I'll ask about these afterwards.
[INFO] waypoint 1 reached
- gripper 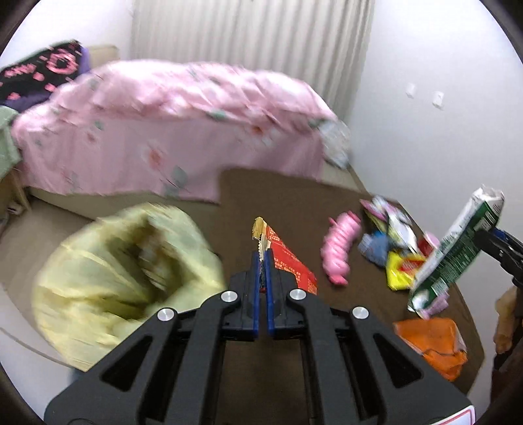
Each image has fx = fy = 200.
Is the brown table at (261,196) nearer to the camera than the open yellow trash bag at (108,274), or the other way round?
Should be the open yellow trash bag.
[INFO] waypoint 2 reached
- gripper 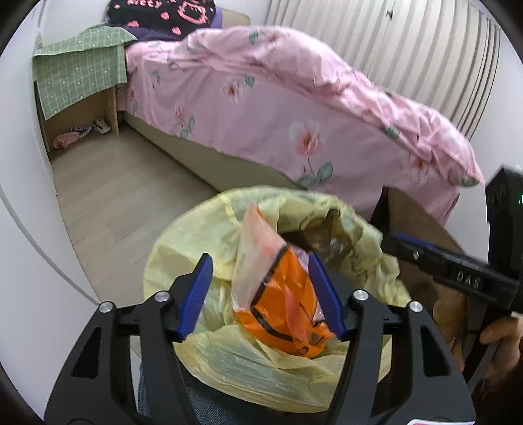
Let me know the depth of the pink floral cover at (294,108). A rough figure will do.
Somewhere near 51 centimetres.
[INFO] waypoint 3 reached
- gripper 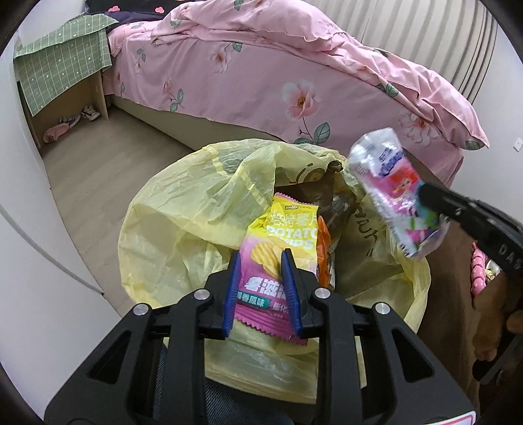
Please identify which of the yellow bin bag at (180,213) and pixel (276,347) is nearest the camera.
It's pixel (276,347).
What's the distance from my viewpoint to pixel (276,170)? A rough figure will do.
That's 20 centimetres.
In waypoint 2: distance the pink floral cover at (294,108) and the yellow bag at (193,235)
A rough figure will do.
Somewhere around 49 centimetres.
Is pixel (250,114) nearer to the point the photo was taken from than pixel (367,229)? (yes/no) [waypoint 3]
No.
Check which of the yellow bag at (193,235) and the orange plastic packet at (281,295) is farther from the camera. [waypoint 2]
Looks like the yellow bag.
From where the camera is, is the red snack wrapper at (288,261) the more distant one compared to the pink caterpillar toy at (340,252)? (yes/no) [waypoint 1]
No.
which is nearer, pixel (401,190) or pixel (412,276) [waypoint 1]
Closer: pixel (412,276)
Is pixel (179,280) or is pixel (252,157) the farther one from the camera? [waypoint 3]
Pixel (252,157) is further.
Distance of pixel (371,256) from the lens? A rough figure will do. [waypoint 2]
Around 22 centimetres.
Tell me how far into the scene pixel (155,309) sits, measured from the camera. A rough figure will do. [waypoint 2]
6 centimetres, roughly.
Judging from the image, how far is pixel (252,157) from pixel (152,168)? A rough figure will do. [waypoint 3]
Estimated: 81 centimetres.
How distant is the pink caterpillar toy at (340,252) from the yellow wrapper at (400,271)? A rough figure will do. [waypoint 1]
Straight line: 14 centimetres.
